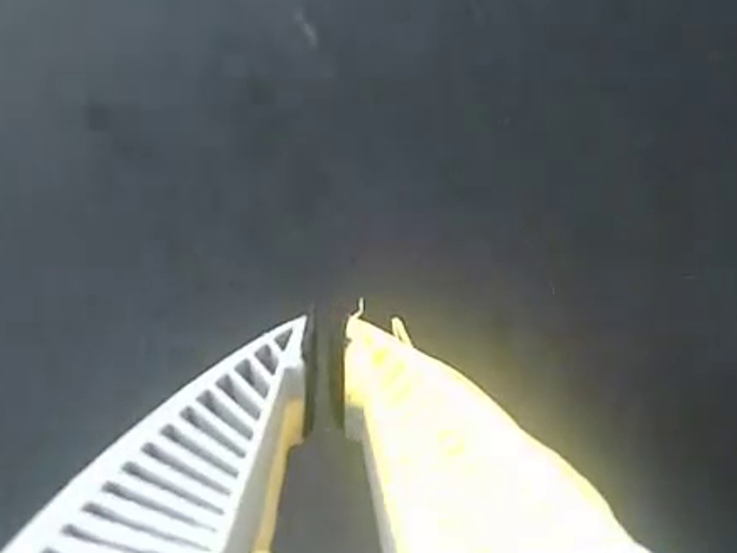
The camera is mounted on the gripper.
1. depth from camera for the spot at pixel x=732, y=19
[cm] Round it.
27 cm from the camera.
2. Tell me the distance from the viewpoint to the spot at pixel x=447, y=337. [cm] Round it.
About 24 cm.
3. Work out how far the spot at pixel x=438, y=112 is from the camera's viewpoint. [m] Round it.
About 0.28 m from the camera.
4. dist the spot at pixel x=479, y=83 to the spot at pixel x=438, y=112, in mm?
About 19 mm, straight-line.
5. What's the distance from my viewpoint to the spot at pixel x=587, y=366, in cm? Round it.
22 cm, roughly.
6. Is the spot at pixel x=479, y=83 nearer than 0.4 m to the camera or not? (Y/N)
Y.
